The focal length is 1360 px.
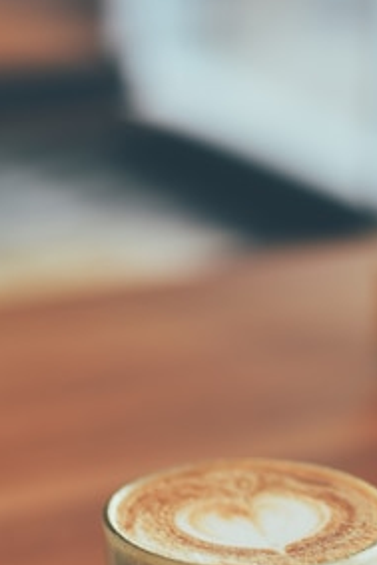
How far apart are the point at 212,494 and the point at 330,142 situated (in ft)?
12.7

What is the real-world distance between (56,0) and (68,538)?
4.96 metres

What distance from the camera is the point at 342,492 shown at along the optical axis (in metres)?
0.51

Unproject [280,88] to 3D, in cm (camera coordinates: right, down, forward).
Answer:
(32, -68, 482)

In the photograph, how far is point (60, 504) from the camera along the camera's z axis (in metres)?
0.79

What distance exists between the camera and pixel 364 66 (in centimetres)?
412

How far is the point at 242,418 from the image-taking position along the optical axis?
0.92 meters

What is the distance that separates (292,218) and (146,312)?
3.12m

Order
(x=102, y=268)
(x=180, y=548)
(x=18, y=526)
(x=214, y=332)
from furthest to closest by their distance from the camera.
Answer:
1. (x=102, y=268)
2. (x=214, y=332)
3. (x=18, y=526)
4. (x=180, y=548)

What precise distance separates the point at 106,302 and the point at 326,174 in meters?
3.09

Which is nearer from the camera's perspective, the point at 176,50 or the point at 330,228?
the point at 330,228

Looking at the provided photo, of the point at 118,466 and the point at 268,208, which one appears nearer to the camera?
the point at 118,466

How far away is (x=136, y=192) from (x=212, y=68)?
0.76 metres

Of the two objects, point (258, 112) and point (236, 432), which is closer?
point (236, 432)

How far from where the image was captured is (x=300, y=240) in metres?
4.10

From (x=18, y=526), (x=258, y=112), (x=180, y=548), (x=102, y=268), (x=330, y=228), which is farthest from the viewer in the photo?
(x=258, y=112)

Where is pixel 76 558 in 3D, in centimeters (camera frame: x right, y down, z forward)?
(-6, 15, 72)

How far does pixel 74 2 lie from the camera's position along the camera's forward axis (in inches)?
219

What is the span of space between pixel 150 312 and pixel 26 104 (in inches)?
39.0

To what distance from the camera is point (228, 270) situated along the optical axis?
4.16 ft

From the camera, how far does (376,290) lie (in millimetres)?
1162

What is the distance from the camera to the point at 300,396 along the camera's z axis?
3.13 feet

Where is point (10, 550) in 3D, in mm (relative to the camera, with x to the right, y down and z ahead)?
(-96, 144, 735)
